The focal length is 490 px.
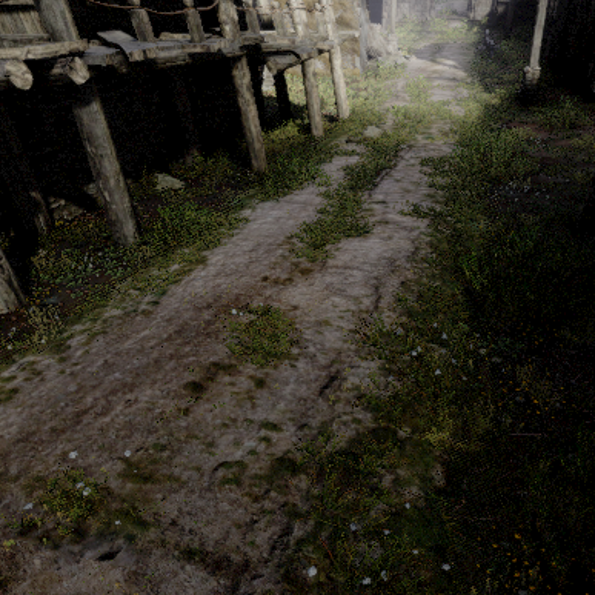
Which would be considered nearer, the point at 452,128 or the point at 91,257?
the point at 91,257

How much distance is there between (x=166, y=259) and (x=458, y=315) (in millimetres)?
4246

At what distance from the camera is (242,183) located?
11.5 metres

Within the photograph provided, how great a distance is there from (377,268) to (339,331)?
1.59 meters

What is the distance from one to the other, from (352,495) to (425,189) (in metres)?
7.66

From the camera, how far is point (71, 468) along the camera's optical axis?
4033 millimetres

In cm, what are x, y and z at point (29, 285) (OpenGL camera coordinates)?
(-372, 14, -764)

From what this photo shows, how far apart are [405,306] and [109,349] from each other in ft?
10.9

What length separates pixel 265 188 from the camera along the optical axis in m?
10.9

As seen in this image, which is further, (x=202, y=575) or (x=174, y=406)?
(x=174, y=406)

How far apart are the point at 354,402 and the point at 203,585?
1875mm

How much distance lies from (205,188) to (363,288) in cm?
646

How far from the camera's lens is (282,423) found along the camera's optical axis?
4.28 m

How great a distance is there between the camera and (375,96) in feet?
69.0

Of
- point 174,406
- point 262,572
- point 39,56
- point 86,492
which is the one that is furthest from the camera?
point 39,56

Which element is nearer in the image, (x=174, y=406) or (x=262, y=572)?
(x=262, y=572)

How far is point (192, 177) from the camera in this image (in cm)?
1240

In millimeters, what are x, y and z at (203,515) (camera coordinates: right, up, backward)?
(-645, -1556, -3534)

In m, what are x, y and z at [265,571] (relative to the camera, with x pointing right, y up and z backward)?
(-0.19, -1.74, -3.08)

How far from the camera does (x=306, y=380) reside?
188 inches

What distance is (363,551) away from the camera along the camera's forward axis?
3.16 m

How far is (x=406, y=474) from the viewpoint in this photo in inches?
146

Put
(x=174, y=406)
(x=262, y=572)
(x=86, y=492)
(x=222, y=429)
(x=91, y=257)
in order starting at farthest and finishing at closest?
1. (x=91, y=257)
2. (x=174, y=406)
3. (x=222, y=429)
4. (x=86, y=492)
5. (x=262, y=572)
